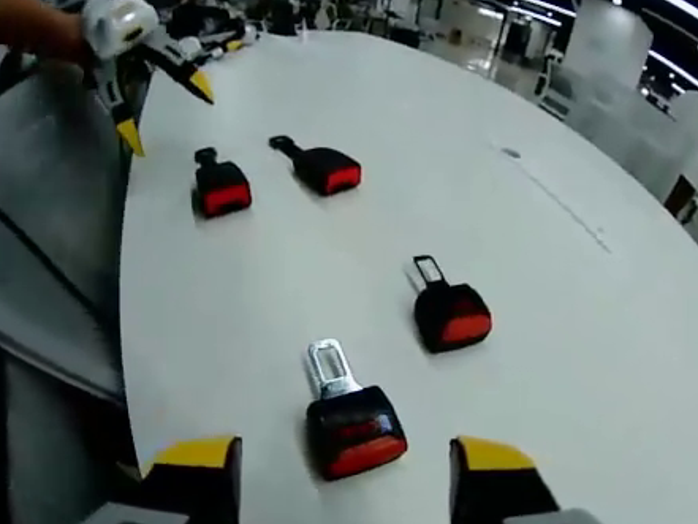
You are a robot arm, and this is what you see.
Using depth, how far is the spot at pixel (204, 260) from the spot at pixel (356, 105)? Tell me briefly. ~453 mm
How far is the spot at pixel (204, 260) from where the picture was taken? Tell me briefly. Depth: 270 mm.
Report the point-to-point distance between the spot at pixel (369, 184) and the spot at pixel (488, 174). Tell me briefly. Looks like 201 mm.
